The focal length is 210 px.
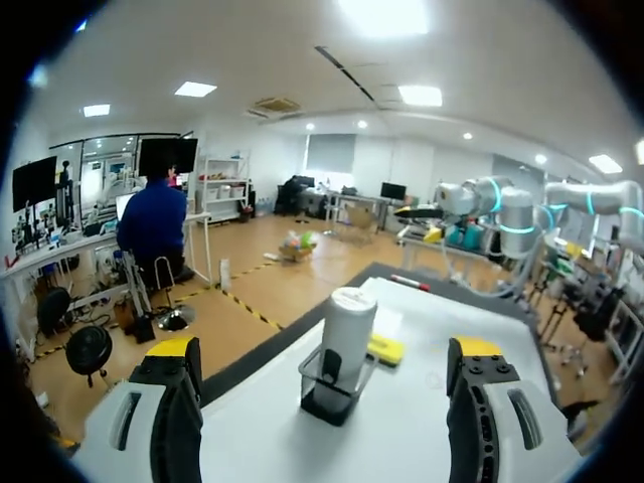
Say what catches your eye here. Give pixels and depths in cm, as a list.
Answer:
- probe [348,327]: 18.5 cm

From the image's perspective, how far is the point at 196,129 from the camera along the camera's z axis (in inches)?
139.37

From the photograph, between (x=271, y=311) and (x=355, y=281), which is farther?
(x=271, y=311)

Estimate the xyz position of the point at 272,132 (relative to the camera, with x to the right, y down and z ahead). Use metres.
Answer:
(-1.419, -3.015, 4.781)

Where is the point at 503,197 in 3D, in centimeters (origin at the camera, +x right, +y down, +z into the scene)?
(46.0, -13.5, 40.3)

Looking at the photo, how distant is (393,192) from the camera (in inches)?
182.83

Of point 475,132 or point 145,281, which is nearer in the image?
point 145,281

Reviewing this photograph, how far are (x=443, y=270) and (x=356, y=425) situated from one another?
123.14 inches

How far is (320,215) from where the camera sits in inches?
214.85

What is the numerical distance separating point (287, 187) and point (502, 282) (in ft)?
17.058

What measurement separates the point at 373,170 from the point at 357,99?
2.129m

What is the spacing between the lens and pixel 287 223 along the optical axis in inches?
190.10

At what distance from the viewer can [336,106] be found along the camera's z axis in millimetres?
3440

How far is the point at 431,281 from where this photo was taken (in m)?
0.731

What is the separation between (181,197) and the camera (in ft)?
3.661

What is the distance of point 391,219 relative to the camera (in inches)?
196.93

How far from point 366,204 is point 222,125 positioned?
12.834 feet

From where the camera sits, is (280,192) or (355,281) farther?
(280,192)
